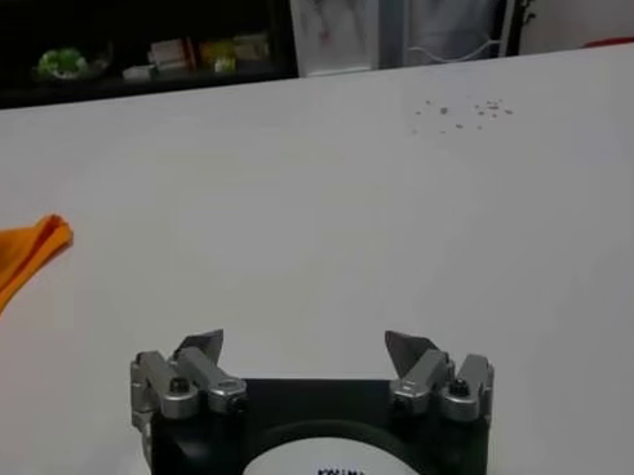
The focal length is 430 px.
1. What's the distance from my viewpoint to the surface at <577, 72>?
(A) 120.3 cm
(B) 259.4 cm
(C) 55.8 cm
C
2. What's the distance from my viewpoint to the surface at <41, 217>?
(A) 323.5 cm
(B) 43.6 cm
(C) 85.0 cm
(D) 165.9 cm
B
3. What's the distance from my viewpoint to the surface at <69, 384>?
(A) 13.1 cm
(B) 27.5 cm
B
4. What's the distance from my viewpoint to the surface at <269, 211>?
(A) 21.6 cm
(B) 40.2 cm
B
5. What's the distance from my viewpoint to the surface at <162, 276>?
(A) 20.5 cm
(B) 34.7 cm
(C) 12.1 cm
B
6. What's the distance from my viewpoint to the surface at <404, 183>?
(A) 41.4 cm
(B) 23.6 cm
A
